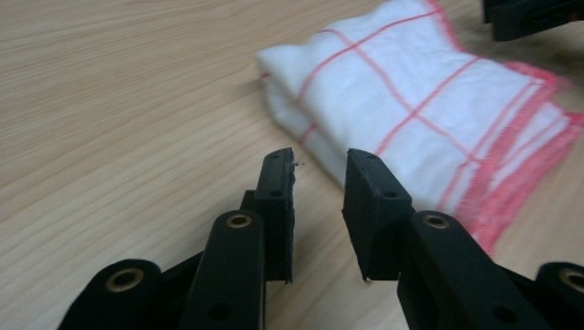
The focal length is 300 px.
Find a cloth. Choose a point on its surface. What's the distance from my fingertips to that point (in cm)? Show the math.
Where the fingertips would meet: pixel (317, 185), depth ≈ 11.4 cm
Cloth: pixel (415, 103), depth ≈ 15.0 cm
Forward = object depth − fingertip depth = 15.0 − 11.4 = 3.6 cm
Right of the fingertips ≈ 5.2 cm
Down from the fingertips ≈ -3.8 cm
Distance = √(forward² + right² + down²) = √(3.6² + 5.2² + (-3.8)²) = 7.4 cm
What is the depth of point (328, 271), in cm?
11.9
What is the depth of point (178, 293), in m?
0.065
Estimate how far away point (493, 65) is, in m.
0.180
